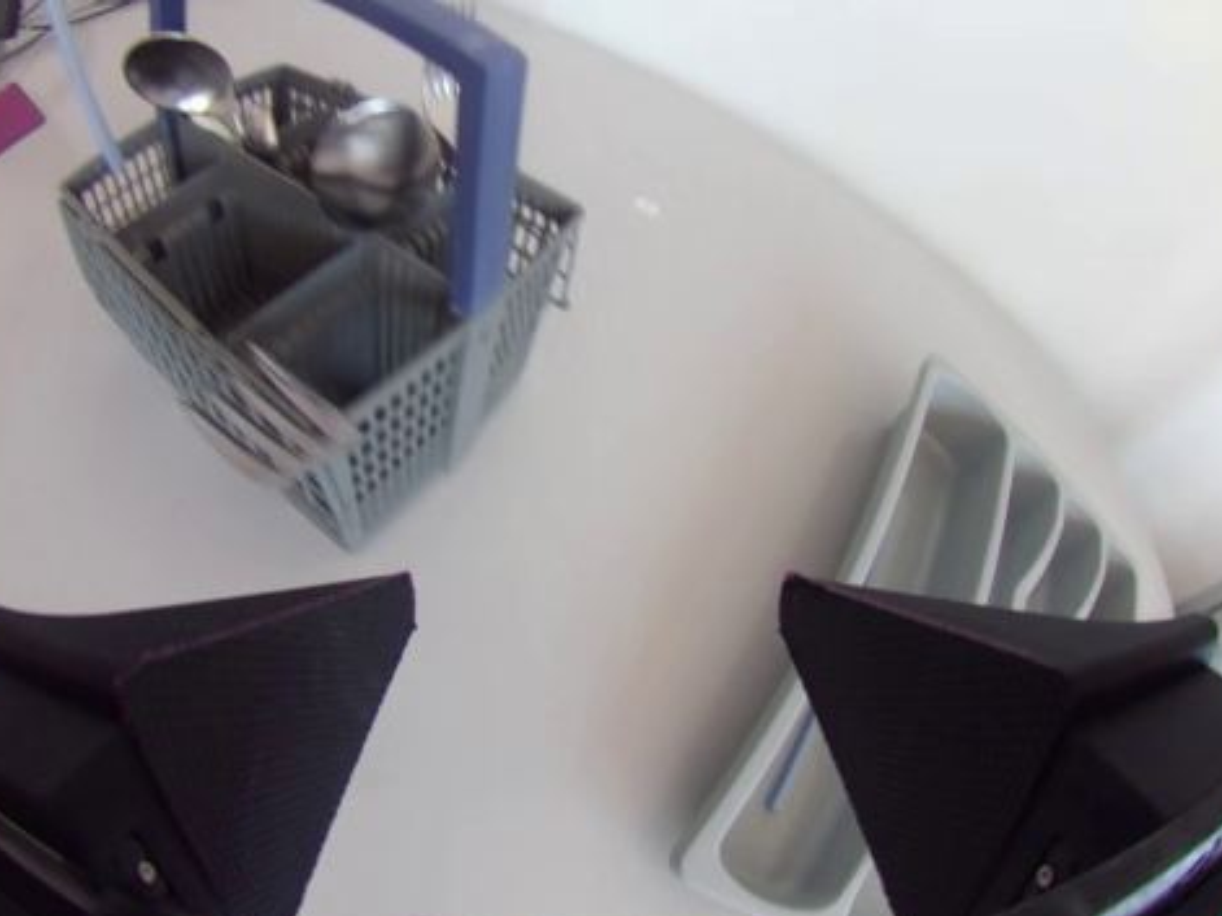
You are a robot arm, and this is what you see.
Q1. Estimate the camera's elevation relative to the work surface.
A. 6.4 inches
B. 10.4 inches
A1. B. 10.4 inches

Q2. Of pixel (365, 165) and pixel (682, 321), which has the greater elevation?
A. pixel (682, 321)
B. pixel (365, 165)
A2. B. pixel (365, 165)

